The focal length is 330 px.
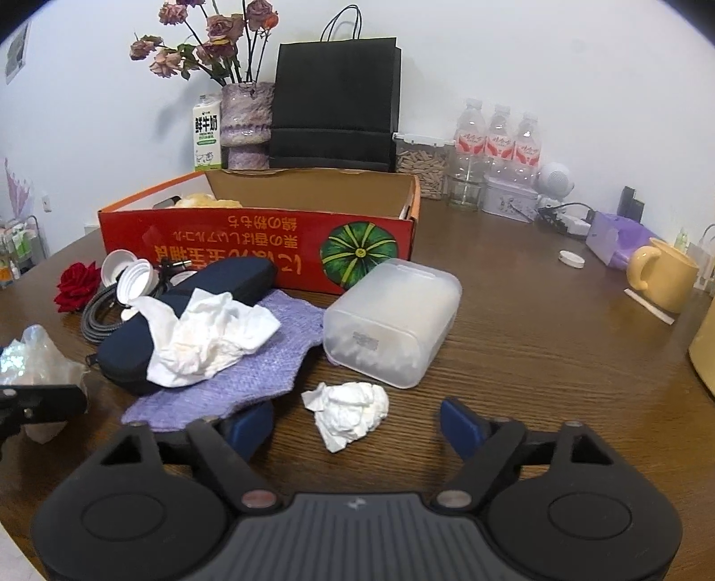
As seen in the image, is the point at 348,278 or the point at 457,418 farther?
the point at 348,278

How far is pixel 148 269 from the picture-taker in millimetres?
235

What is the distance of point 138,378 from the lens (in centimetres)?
14.7

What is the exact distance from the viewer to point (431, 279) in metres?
0.21

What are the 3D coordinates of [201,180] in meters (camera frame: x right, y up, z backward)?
(-0.240, 0.218, -0.435)

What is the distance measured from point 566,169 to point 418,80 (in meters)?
0.36

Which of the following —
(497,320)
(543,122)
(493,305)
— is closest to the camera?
(497,320)

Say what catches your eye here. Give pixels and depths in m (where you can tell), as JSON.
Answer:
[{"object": "small white tissue wad", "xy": [346, 414], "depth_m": 0.151}, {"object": "frosted plastic box", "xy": [393, 317], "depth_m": 0.185}, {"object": "black paper bag", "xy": [335, 103], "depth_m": 0.541}, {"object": "larger crumpled tissue", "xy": [206, 340], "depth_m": 0.151}, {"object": "yellow mug", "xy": [666, 273]}, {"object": "purple knitted cloth", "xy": [250, 371], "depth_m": 0.147}]

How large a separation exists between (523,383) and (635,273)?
30.4cm

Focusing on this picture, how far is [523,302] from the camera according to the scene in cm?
28.6

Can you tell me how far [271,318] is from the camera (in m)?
0.16

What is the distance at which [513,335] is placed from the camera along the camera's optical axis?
241 mm

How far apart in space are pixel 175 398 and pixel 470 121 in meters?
0.69

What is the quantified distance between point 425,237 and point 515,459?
37.2cm

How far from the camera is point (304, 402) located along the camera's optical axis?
16.1 centimetres

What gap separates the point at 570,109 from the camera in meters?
0.50

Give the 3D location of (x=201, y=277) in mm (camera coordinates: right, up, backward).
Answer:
(-112, 32, -217)

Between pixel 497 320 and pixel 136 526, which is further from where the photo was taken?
pixel 497 320
